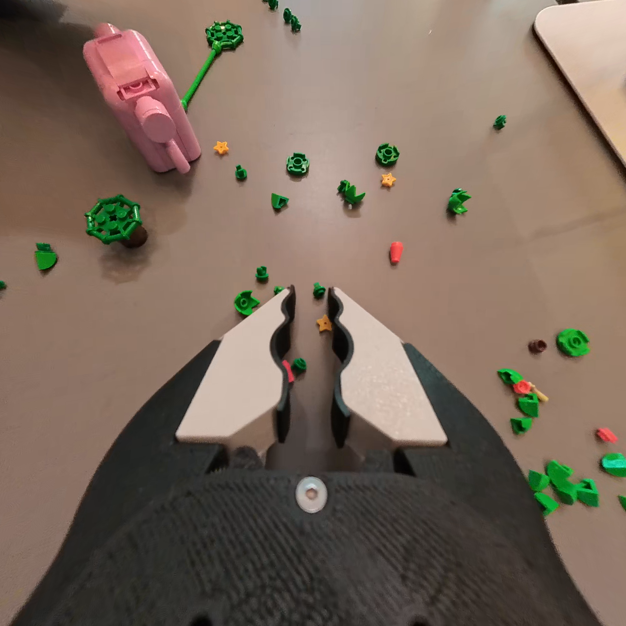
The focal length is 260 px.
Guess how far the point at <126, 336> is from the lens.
Close to 15 cm.
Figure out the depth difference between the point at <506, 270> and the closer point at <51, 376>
Just about 3 cm.
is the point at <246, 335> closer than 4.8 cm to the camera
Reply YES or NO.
NO.
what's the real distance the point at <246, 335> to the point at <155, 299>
roughly 9 cm
